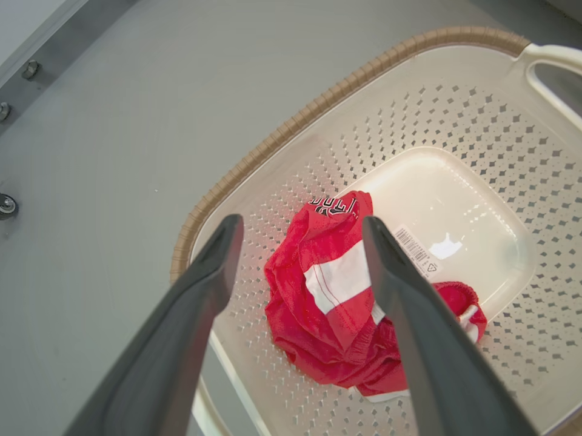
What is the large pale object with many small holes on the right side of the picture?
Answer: A plastic laundry basket
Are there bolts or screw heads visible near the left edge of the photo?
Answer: Yes, a few metal bolt or screw heads can be seen there.
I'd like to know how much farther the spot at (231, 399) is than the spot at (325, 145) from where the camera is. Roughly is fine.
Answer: It's 12 cm farther away.
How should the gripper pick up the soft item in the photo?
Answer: Pinch a raised fold and lift
